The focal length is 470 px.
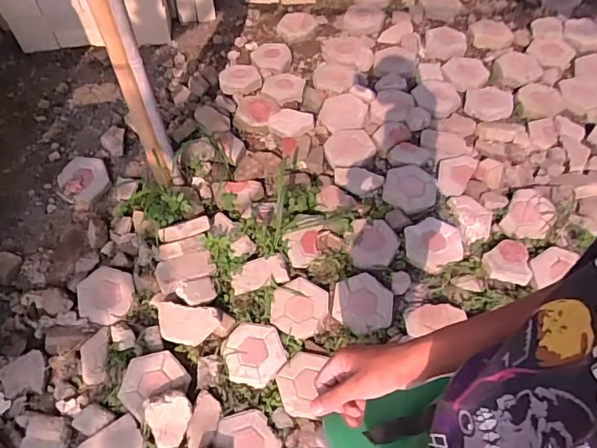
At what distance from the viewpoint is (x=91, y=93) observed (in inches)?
84.77

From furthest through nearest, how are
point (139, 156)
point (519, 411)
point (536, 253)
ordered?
point (139, 156) > point (536, 253) > point (519, 411)

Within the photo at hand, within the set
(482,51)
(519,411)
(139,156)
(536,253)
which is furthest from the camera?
(482,51)

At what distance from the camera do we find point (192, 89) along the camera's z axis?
7.320 ft

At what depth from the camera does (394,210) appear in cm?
185.8

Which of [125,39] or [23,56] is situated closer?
[125,39]

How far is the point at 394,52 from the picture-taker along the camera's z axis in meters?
2.43

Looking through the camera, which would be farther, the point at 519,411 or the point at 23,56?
the point at 23,56

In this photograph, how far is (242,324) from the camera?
159.0 cm

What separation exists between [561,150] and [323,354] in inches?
52.72

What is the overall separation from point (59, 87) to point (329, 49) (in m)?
1.36

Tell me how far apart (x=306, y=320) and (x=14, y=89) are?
1.77m

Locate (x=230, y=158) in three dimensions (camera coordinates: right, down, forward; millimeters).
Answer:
(-291, -277, 1971)

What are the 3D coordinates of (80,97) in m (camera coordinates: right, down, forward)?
(-1.024, -0.594, 2.127)

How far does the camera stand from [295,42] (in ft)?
8.26

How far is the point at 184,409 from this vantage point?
138.5cm

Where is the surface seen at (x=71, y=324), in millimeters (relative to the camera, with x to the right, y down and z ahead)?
(-787, 350, 1570)

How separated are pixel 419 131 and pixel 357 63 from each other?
54.1 cm

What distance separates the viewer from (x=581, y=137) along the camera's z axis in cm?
209.0

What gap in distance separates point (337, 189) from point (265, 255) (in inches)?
16.17

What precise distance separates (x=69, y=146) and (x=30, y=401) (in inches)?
42.27

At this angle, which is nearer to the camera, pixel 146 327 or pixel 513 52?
pixel 146 327

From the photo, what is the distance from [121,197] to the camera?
1.86 metres
